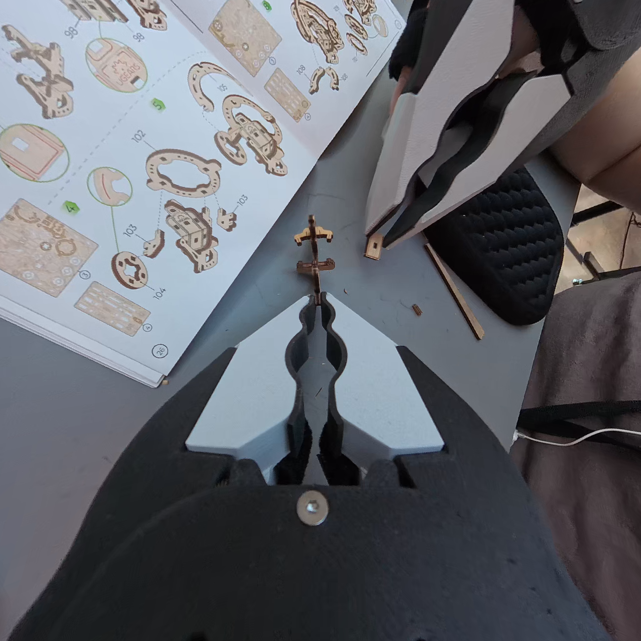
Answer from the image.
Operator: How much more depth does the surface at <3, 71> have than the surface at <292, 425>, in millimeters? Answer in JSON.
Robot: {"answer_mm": 25}
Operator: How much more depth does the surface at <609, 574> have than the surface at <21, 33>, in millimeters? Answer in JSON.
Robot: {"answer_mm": 89}
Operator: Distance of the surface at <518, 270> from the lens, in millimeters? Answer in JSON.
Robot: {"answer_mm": 228}
